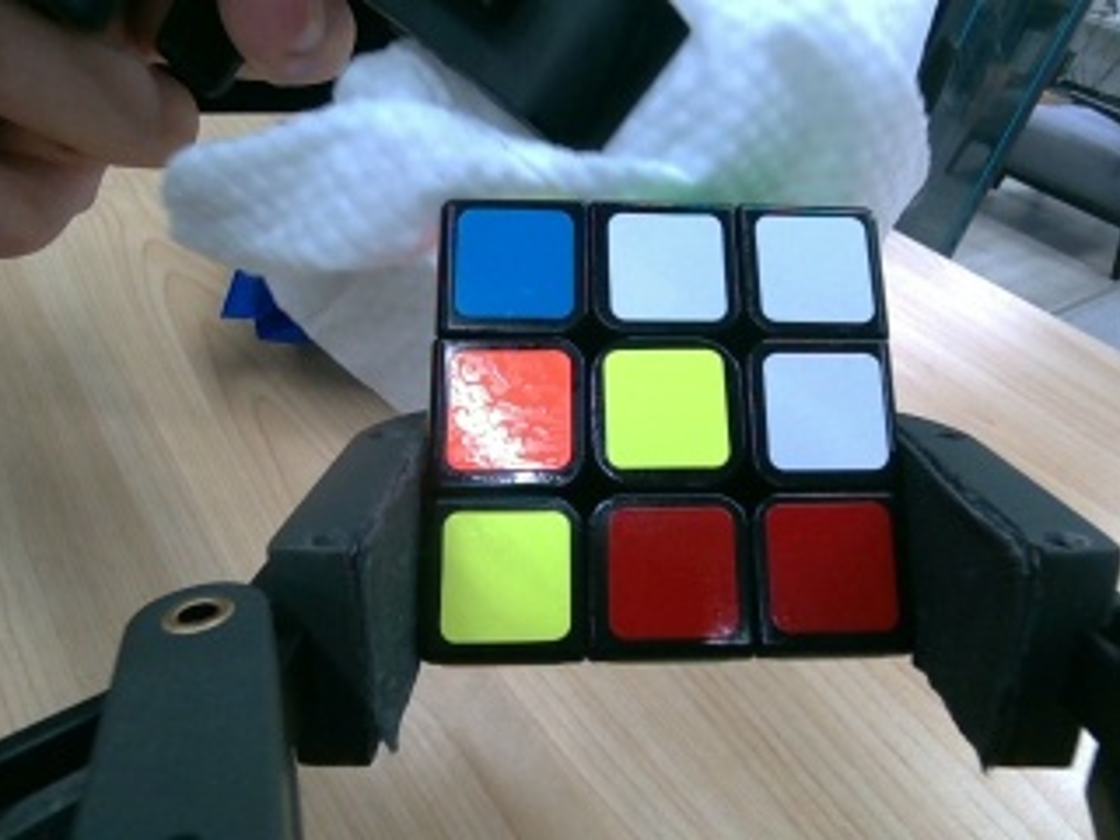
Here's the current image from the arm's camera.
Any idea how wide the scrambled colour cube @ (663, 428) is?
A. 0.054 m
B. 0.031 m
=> A
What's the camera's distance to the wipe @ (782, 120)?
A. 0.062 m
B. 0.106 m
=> B
